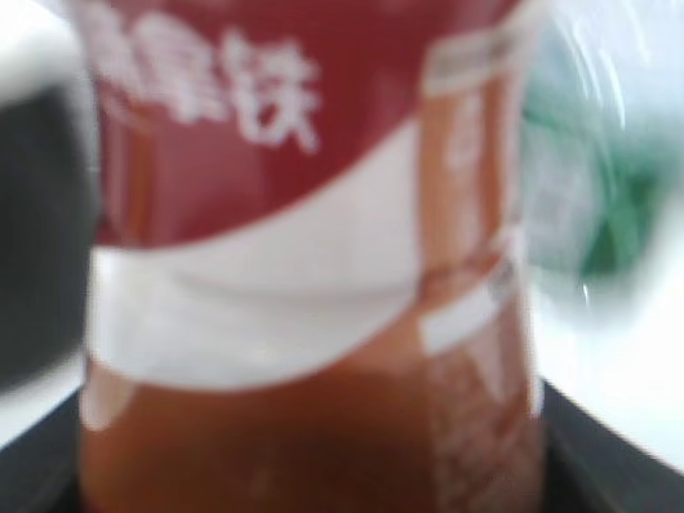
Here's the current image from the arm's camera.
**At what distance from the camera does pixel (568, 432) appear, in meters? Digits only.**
0.086

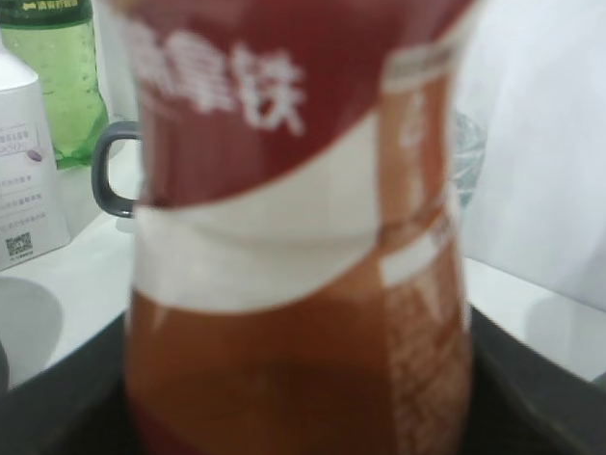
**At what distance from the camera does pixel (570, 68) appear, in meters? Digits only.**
0.225

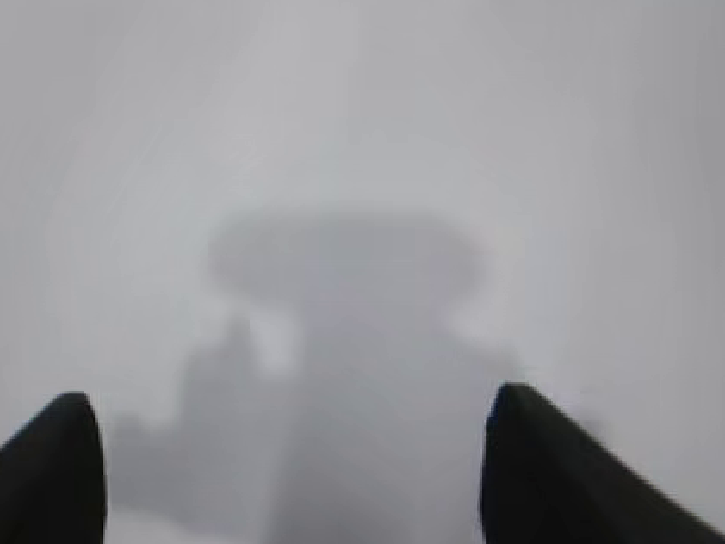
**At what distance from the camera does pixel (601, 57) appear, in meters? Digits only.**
0.282

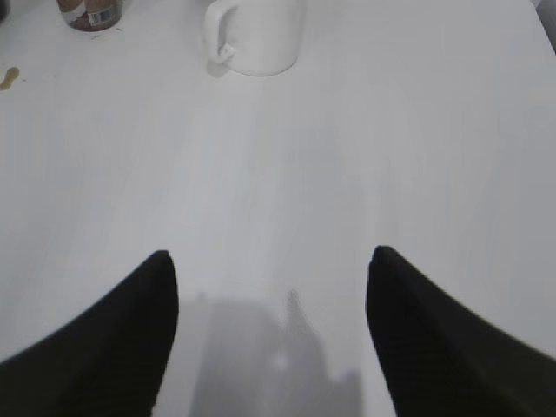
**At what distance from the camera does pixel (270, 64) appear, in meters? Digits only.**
0.403

